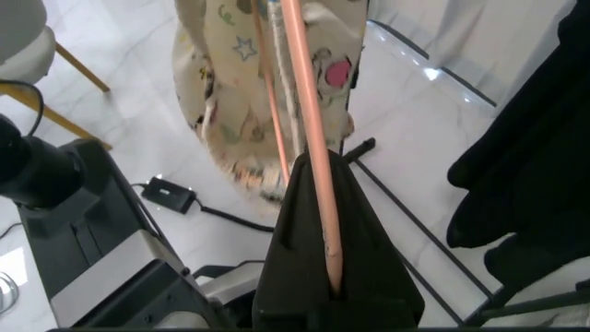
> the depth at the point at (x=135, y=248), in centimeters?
38.3 cm
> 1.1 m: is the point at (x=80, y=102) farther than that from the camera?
Yes
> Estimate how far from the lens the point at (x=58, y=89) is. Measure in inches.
64.6 in
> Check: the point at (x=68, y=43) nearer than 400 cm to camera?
Yes
